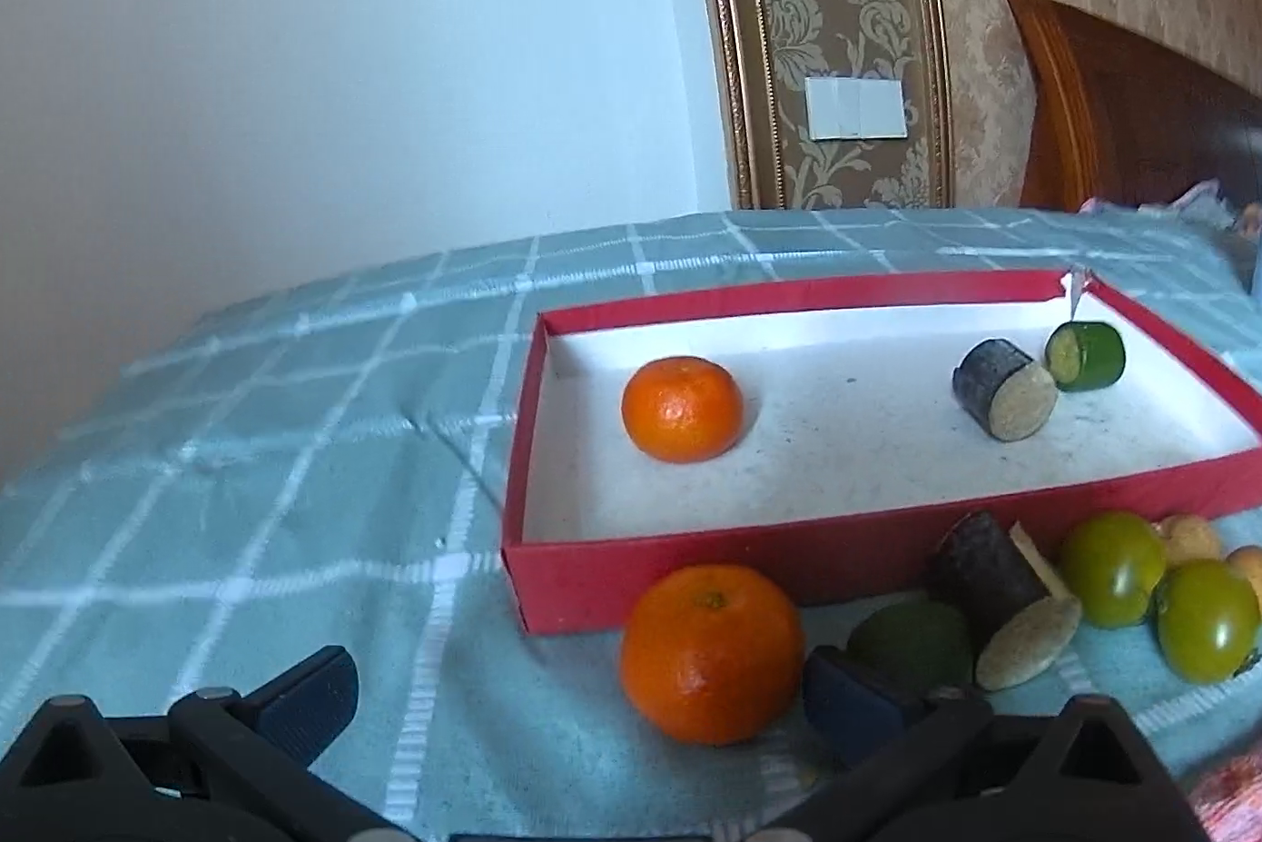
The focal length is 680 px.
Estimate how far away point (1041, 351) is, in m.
0.29
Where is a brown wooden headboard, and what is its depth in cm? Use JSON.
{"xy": [1106, 132], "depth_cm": 80.1}
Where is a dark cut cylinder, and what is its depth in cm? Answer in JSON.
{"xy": [1005, 390], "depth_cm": 22.0}
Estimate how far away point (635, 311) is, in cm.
32.4
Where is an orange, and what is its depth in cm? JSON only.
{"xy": [713, 648], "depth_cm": 14.0}
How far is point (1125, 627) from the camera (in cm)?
14.8
